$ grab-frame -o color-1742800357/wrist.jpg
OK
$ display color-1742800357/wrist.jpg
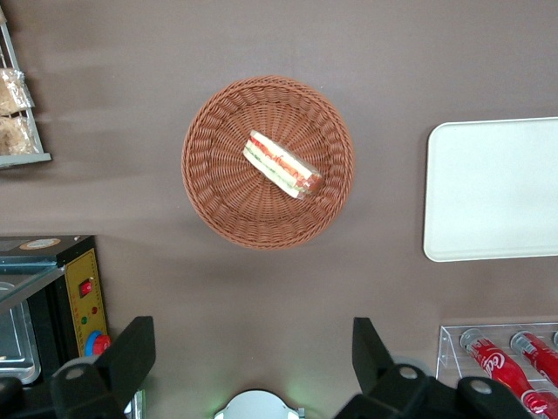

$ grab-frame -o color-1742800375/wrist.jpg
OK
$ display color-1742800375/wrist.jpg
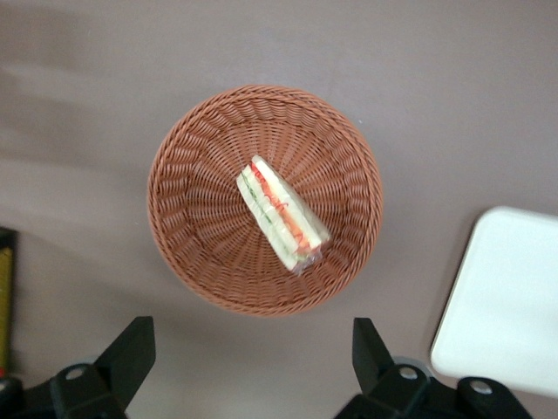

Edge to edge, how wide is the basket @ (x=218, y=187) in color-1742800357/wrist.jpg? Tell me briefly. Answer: My estimate is 29.2 cm.
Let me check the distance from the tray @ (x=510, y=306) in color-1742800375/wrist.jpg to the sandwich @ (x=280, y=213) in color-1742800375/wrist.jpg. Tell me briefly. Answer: Straight line: 38.7 cm.
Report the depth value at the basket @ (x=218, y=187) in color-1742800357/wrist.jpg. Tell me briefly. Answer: Looks like 62.6 cm.
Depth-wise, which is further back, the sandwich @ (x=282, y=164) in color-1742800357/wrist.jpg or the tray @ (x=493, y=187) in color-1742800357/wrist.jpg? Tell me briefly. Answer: The tray is further away.
